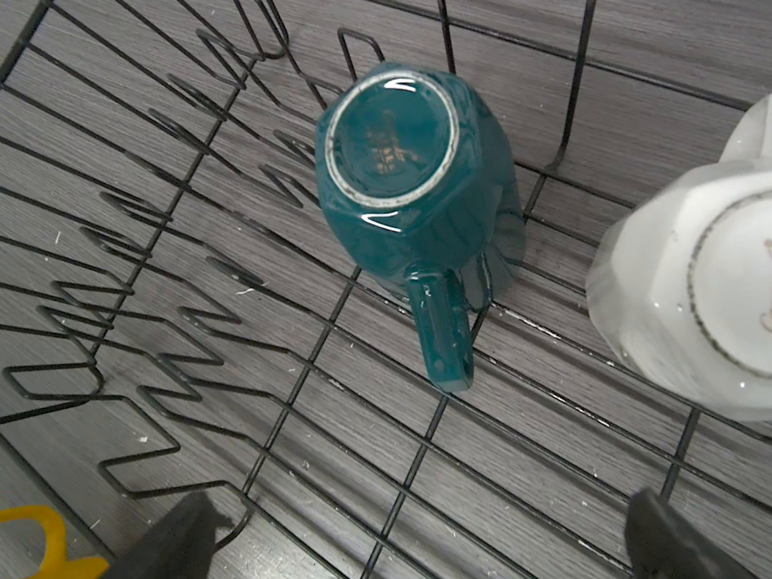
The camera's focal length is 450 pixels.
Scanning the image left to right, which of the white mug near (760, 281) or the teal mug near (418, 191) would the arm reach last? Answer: the white mug
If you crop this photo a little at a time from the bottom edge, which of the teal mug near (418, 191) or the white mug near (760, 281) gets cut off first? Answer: the white mug
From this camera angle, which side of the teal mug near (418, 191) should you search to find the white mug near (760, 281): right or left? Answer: right
